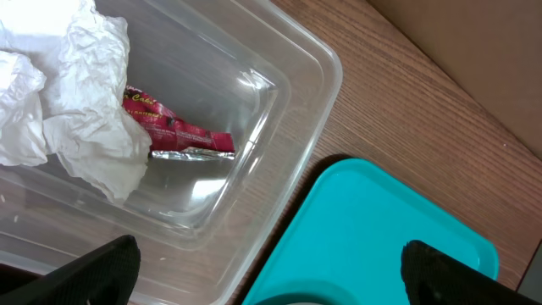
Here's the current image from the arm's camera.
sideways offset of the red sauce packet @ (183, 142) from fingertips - 0.070 metres to the left
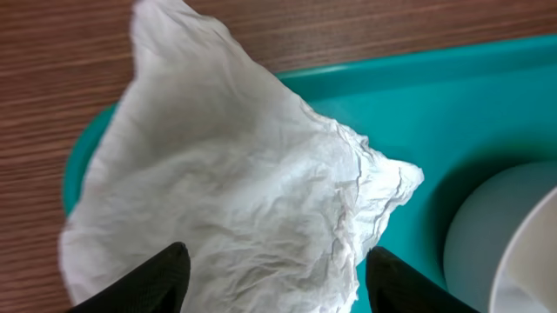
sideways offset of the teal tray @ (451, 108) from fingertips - 0.093 metres to the right
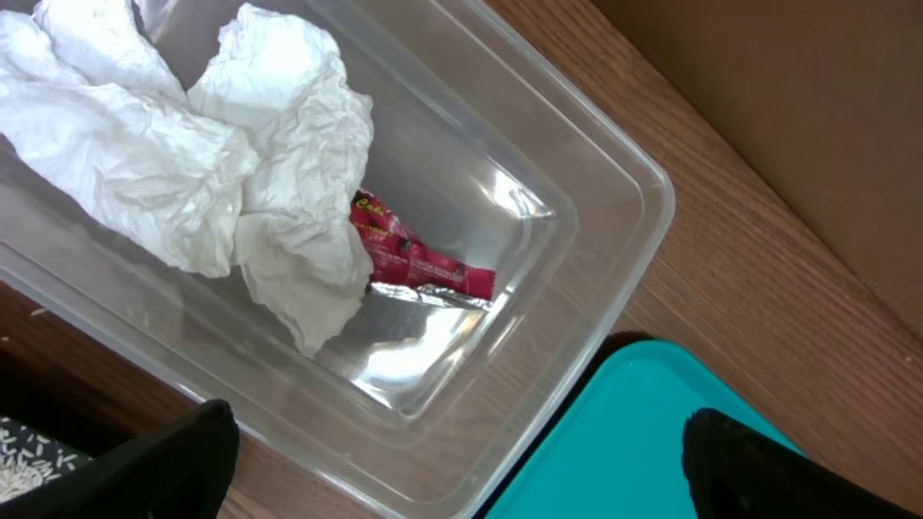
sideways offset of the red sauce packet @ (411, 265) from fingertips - 0.027 metres to the left
